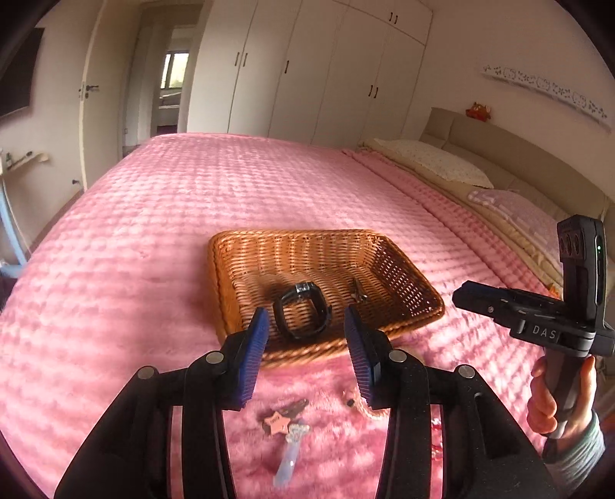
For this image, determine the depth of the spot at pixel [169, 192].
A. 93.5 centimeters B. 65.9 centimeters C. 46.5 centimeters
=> C
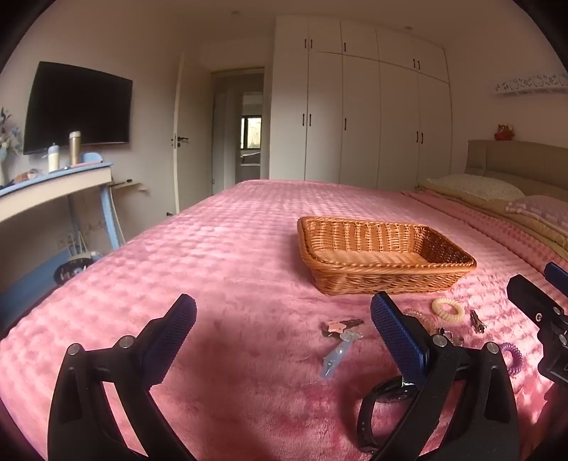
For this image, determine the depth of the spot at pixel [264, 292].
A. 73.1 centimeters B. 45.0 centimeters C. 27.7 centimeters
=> C
